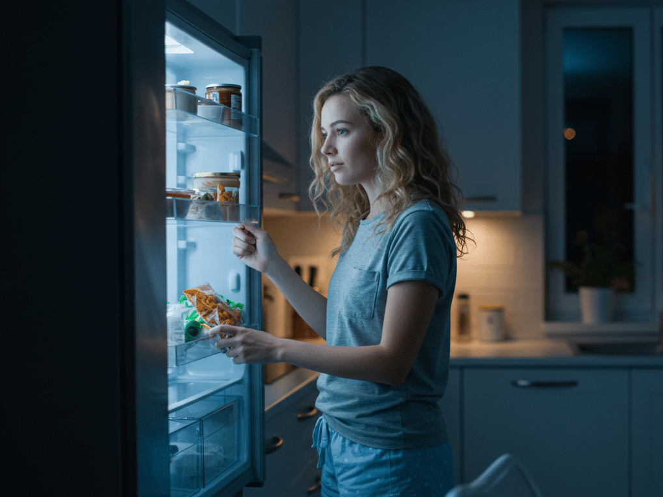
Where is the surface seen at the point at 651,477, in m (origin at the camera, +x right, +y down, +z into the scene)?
(1.14, 0.82, 2.30)

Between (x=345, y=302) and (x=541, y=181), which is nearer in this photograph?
(x=345, y=302)

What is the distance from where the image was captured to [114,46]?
94 cm

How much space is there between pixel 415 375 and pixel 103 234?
1.85 ft

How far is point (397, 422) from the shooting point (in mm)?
1139

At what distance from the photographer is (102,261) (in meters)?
0.94

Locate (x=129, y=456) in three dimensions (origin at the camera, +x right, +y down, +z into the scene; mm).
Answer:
(-282, 292, 954)

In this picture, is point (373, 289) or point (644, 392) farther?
point (644, 392)

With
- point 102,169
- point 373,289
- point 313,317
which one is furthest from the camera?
point 313,317

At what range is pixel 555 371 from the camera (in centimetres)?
236

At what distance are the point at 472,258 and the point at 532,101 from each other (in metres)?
0.76

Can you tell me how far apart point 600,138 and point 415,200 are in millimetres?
2120

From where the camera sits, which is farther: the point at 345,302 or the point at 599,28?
the point at 599,28

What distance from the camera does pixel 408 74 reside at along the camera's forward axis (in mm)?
2629

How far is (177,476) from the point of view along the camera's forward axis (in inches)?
48.4

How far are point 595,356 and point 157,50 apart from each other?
1931 millimetres

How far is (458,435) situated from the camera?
2.42 m

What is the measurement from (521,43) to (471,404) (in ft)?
5.22

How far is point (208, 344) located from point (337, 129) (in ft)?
1.50

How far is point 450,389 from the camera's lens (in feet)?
7.94

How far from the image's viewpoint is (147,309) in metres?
0.98

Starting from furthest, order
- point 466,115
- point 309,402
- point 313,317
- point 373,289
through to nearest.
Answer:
point 466,115 > point 309,402 > point 313,317 > point 373,289

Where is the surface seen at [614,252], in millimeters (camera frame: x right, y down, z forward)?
(1260, 16, 2877)
